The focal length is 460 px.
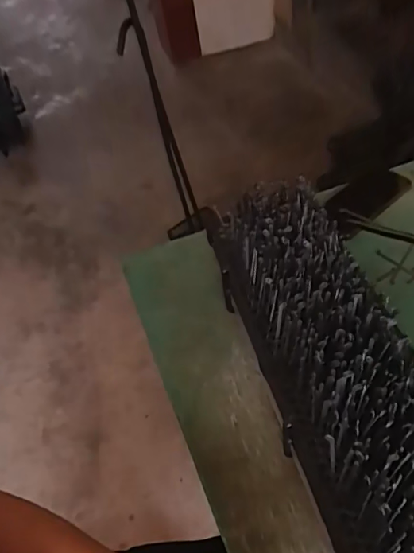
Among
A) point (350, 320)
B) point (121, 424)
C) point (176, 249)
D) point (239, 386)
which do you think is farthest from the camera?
point (121, 424)

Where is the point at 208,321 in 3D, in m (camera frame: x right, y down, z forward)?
(0.003, 0.062, 0.604)

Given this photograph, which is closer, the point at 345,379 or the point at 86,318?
the point at 345,379

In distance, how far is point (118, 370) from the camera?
1.364 m

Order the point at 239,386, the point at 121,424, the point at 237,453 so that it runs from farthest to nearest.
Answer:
the point at 121,424, the point at 239,386, the point at 237,453

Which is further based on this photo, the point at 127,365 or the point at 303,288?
the point at 127,365

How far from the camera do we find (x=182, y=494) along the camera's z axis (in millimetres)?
1062

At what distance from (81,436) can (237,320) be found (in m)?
0.828

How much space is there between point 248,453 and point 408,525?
21.2 cm

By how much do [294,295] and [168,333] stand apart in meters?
0.211

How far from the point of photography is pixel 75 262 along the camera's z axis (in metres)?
1.776

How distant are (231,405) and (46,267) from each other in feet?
4.787

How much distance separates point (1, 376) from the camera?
55.88 inches

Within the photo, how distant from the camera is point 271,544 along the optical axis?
399 millimetres

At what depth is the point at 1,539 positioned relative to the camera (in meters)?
0.311

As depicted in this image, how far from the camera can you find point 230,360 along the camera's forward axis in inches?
21.92

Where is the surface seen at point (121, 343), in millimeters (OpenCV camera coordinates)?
(-252, 211, 1410)

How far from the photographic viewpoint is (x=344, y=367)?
15.07 inches

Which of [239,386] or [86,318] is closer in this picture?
[239,386]

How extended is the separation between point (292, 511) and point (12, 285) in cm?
153.4

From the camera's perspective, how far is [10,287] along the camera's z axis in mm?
1722

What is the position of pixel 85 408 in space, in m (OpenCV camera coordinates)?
(-0.335, 0.371, 1.272)

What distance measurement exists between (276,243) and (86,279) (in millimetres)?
1281
